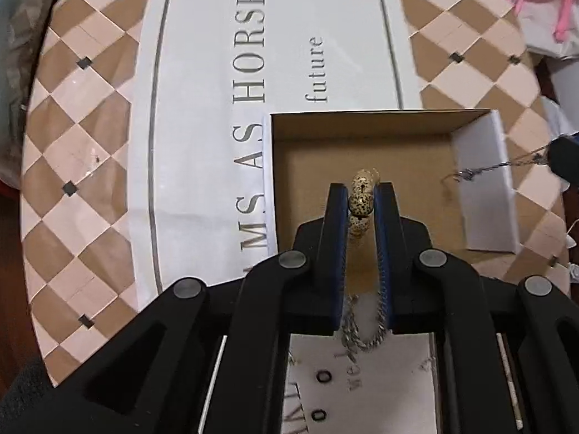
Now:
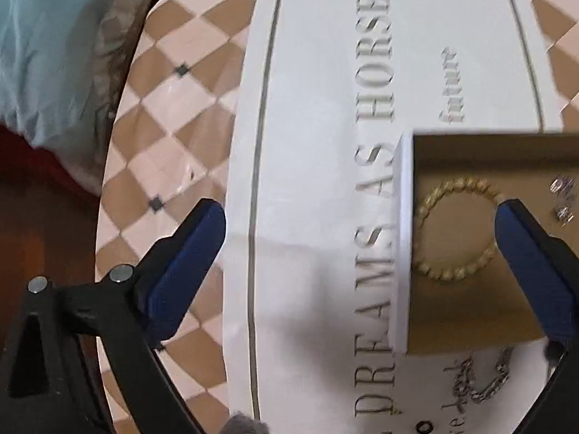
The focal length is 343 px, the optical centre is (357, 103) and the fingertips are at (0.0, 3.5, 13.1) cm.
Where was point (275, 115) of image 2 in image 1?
[165, 101]
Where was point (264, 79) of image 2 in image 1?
[155, 69]
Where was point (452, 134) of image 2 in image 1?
[308, 115]
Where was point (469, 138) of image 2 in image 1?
[326, 117]
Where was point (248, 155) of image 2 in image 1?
[144, 138]
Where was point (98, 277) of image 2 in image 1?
[26, 264]
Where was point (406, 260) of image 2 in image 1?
[273, 227]
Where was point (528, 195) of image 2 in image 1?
[390, 166]
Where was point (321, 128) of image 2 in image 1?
[203, 111]
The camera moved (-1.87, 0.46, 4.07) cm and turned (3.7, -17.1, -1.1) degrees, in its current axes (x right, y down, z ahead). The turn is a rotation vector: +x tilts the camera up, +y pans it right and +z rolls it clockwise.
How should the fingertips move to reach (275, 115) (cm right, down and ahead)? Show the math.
In image 1: (165, 101)
Lens distortion: too large to triangulate
Depth ~ 25.8 cm
Right of the camera = (x - centre x) * depth / focal length = (275 - 357) * 25.8 / 343 = -6.2 cm
Down from the camera = (y - centre y) * depth / focal length = (115 - 103) * 25.8 / 343 = 0.9 cm
Offset = (right, down, depth) - fingertips = (-6.2, 0.9, 25.8) - (0.0, 3.5, 13.1) = (-6.2, -2.6, 12.7) cm
Between the fingers? no
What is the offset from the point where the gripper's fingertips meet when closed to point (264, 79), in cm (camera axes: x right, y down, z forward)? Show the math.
In image 1: (155, 69)
Lens distortion: too large to triangulate
Depth ~ 27.1 cm
Right of the camera ~ -7.6 cm
Down from the camera ~ -2.0 cm
Offset = (right, down, depth) - fingertips = (-7.6, -2.0, 27.1) - (0.0, 3.5, 13.1) = (-7.6, -5.5, 14.0) cm
Between the fingers? no
